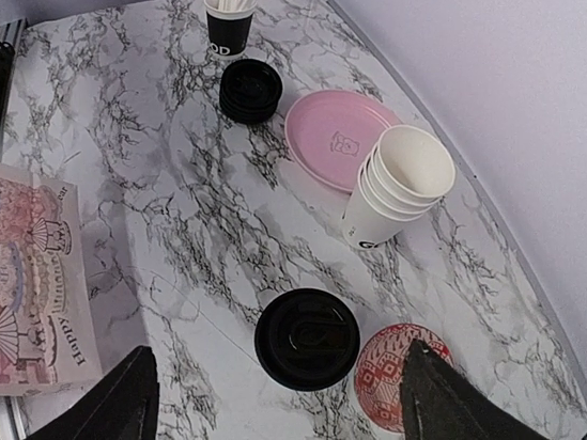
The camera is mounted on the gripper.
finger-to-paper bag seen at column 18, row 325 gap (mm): 260
